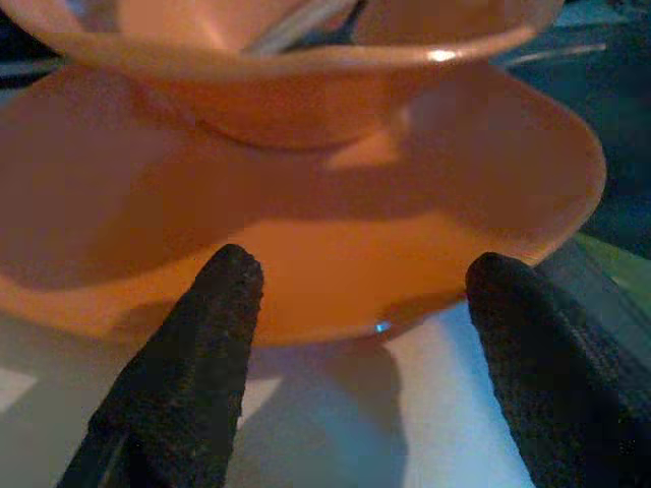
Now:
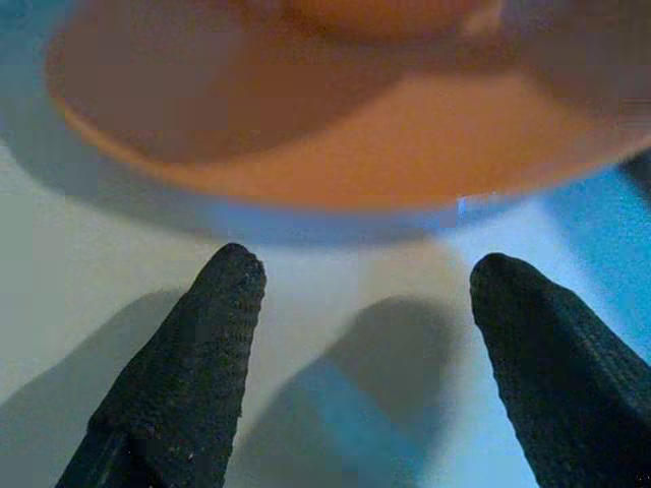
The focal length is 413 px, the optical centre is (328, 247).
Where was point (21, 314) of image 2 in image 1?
out of view
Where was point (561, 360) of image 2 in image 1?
on the gripper
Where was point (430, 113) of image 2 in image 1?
[353, 235]
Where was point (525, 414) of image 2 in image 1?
on the gripper
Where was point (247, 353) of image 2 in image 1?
on the gripper
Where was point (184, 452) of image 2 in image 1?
on the gripper
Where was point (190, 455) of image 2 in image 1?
on the gripper
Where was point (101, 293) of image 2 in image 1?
out of view
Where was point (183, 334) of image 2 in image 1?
on the gripper
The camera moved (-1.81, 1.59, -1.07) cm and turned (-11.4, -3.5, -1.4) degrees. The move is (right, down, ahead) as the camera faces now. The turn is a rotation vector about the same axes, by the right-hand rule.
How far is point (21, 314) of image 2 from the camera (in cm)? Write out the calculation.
In image 1: out of view, so can't triangulate
Estimated depth ≈ 11.6 cm
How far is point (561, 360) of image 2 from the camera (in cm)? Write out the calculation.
In image 1: it moves with the camera, so can't triangulate
Estimated depth ≈ 6.5 cm
